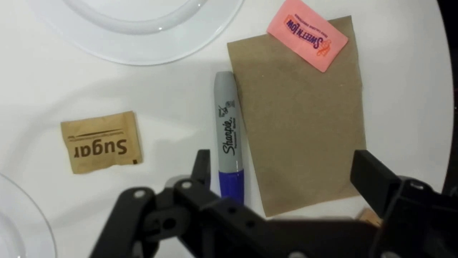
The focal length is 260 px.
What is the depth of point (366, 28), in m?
0.225
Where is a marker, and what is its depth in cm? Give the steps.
Pixel: (231, 185)
Endpoints: (217, 138), (240, 137)
Apparent size = √((240 - 217)² + (138 - 137)²) = 23 px
Actual size ≈ 2.0 cm
Distance = focal length × actual size / apparent size = 260 × 2.0 / 23 = 22.6 cm
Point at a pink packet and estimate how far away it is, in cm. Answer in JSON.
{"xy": [304, 31], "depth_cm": 22.0}
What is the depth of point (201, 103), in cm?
23.1
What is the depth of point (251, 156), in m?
0.244
